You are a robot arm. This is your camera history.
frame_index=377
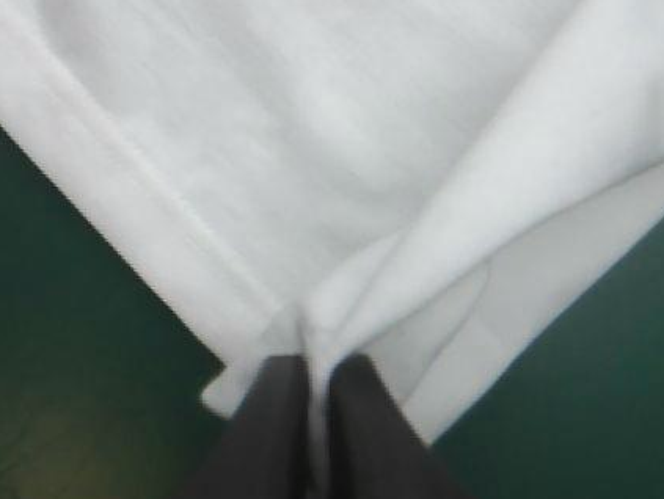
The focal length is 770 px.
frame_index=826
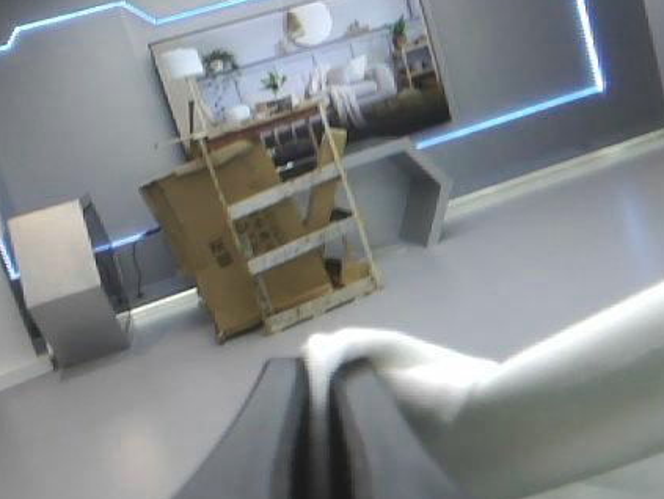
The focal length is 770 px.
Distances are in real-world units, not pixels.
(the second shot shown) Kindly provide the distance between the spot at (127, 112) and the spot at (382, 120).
180.2 cm

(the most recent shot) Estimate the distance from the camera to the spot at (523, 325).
340.3 cm

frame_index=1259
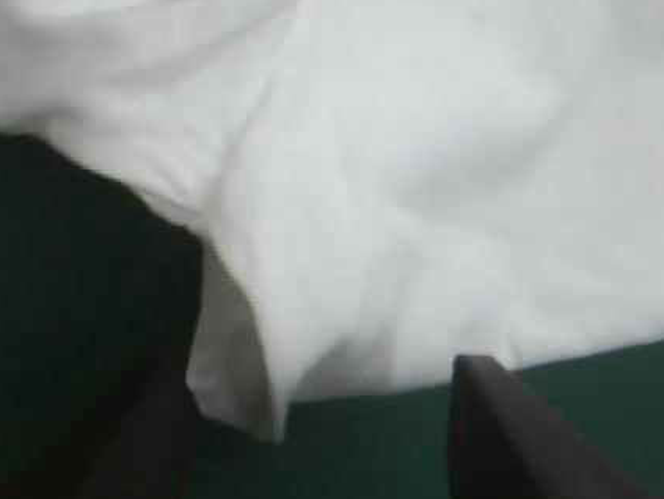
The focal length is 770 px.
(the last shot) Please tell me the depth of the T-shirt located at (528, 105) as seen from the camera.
15.9 cm

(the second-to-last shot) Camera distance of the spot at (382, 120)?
562.5 cm

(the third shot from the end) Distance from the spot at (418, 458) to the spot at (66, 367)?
12.2 cm

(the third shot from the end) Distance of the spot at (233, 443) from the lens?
9.0 cm

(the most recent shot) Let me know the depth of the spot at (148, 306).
14.9 cm

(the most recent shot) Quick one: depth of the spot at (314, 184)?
13.4 cm

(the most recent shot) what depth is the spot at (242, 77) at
12.4 cm

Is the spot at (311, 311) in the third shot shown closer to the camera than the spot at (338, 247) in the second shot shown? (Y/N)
Y

